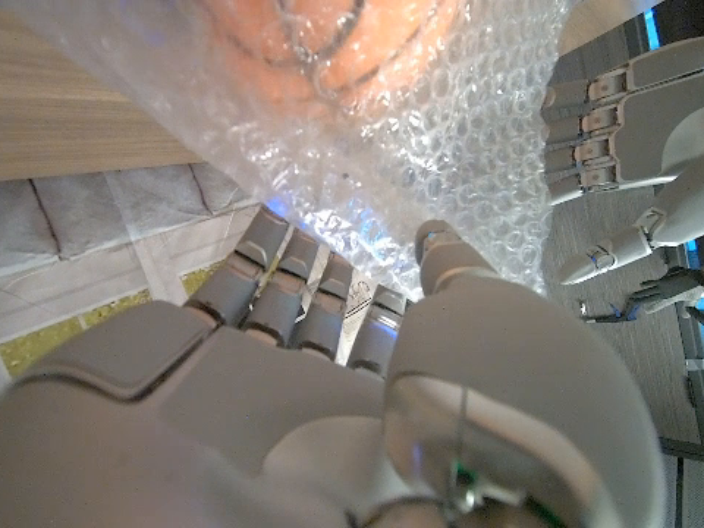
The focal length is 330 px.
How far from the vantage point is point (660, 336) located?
161.3 centimetres

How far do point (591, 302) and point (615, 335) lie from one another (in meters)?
0.170

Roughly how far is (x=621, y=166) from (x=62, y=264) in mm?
552

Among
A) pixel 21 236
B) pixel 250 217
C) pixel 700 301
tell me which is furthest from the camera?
pixel 700 301

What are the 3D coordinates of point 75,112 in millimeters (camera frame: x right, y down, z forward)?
(-239, -121, 265)

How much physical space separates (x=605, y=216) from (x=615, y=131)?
1.694 metres

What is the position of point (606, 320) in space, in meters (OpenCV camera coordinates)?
(1.240, 0.261, 1.709)

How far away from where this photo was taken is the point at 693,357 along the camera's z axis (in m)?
1.561

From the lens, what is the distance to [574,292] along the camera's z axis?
1816 millimetres

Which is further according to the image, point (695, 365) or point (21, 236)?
point (695, 365)

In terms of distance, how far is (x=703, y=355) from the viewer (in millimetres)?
1540

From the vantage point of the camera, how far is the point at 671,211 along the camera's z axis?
0.245 meters

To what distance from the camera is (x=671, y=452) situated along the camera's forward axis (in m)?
1.659

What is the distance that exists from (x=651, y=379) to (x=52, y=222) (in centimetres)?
227.6

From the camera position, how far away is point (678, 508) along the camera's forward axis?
1.422 metres

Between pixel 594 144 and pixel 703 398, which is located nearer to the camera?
pixel 594 144

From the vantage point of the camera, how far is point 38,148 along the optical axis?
0.294 metres

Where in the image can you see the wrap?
[439, 132]

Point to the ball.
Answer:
(320, 53)
